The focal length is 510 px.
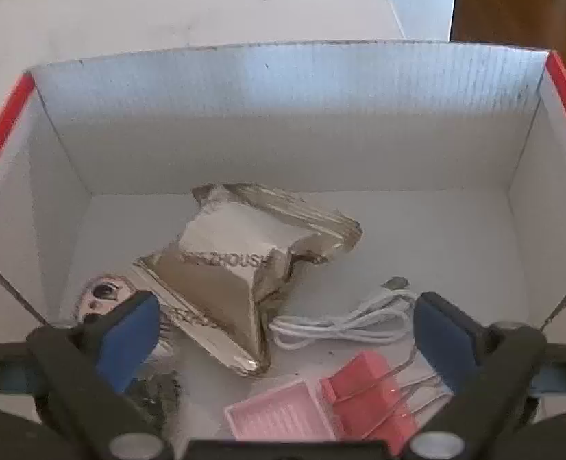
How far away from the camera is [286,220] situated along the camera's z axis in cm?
25.7

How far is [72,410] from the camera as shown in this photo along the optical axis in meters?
0.063

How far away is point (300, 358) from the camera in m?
0.252

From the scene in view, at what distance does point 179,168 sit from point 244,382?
0.131 metres

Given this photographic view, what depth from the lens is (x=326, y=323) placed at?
0.844 ft

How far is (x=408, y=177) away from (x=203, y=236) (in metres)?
0.126

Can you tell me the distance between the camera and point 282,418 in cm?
23.3

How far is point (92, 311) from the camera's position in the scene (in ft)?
0.786

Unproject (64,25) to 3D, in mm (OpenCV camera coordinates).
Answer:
(-232, -210, 468)

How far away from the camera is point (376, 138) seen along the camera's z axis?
27.0cm

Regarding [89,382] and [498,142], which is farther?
[498,142]

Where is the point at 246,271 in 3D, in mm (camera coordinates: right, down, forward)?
(-17, 19, 240)

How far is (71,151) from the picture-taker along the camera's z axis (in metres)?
0.291

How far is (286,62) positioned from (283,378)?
6.06 inches

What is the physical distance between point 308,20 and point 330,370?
31.1cm

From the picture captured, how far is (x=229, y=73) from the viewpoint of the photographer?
24.1 cm

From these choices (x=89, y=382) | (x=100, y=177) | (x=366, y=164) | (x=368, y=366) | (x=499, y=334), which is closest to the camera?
(x=89, y=382)

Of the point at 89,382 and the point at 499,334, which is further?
the point at 499,334

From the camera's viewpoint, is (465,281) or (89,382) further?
(465,281)

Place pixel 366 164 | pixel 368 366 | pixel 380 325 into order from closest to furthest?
pixel 368 366 → pixel 380 325 → pixel 366 164

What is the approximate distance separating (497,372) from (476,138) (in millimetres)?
211

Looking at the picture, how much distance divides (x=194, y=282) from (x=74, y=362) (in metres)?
0.167

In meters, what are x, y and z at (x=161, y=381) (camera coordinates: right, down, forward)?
(-0.059, 0.075, 0.237)
